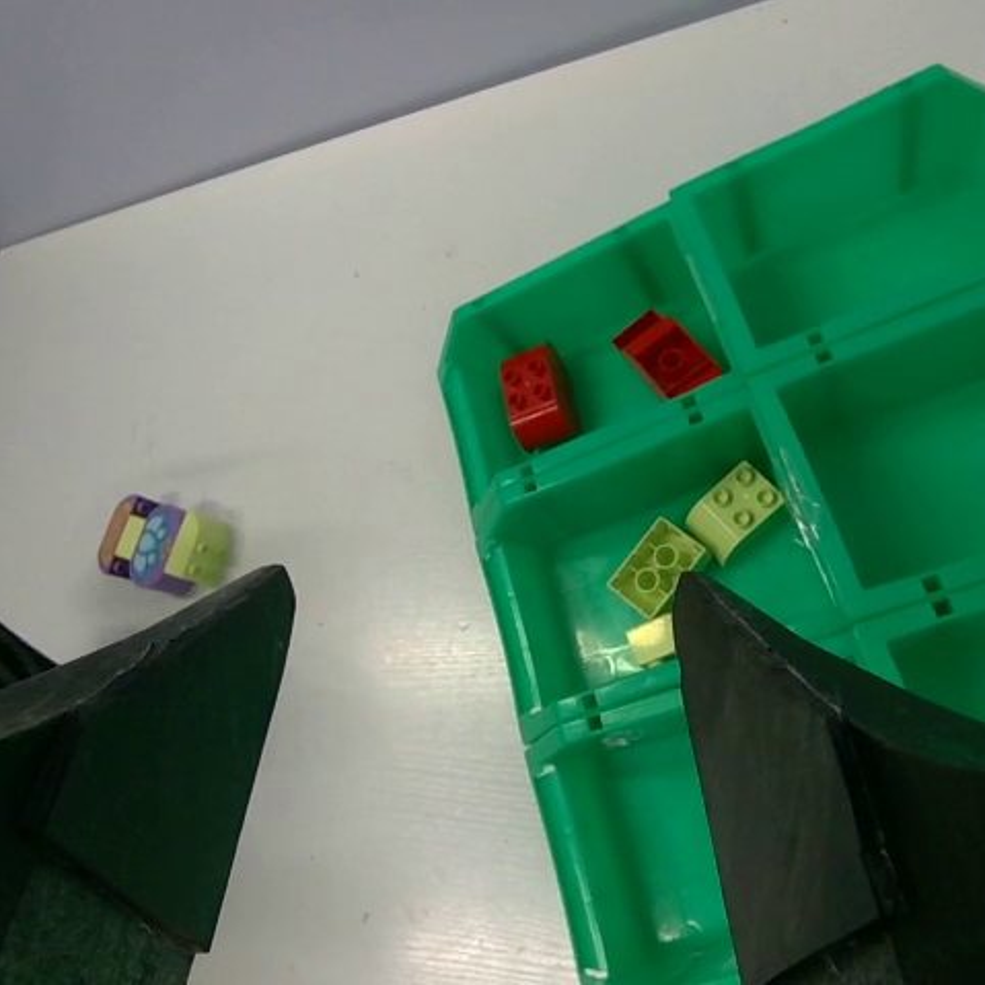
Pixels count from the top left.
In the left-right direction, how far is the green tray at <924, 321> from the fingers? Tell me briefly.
Maybe 7.3in to the right.
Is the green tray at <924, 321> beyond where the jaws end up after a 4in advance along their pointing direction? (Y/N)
Y
